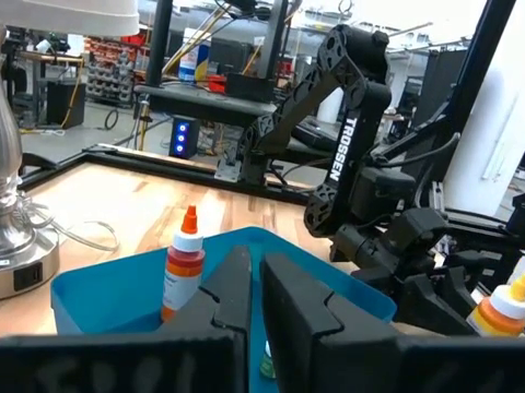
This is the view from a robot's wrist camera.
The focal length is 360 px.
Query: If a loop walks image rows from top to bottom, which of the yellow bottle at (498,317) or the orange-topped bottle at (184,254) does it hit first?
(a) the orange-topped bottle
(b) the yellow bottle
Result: a
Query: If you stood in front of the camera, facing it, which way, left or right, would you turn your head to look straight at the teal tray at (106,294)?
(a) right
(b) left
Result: a
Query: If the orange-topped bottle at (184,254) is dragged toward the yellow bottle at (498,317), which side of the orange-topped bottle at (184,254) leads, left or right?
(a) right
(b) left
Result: a
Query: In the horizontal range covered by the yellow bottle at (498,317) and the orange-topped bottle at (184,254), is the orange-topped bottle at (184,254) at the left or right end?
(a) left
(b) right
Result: a
